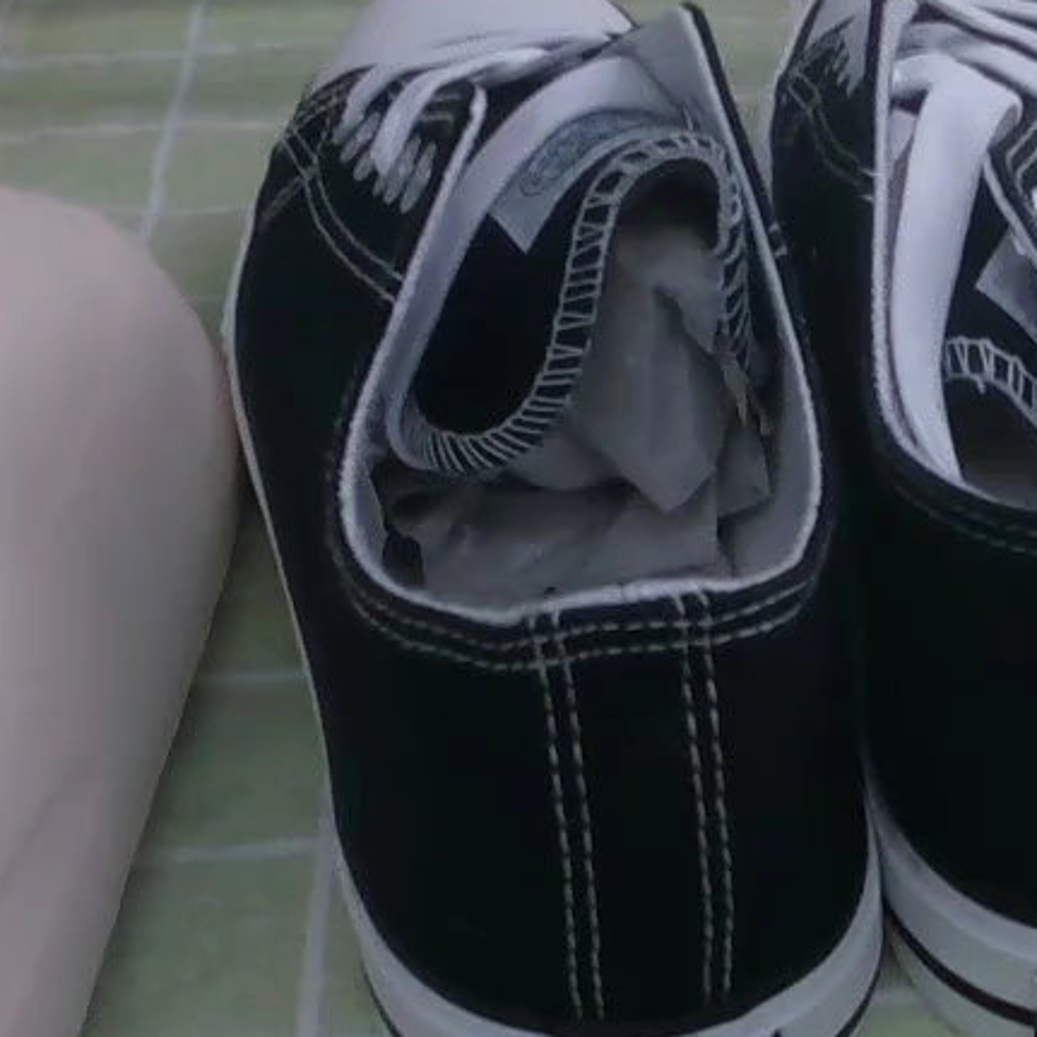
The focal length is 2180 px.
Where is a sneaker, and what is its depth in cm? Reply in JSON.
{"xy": [525, 400], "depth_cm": 27.9}
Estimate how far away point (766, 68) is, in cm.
51.8
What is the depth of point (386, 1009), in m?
0.284
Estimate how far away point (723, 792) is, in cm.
24.5
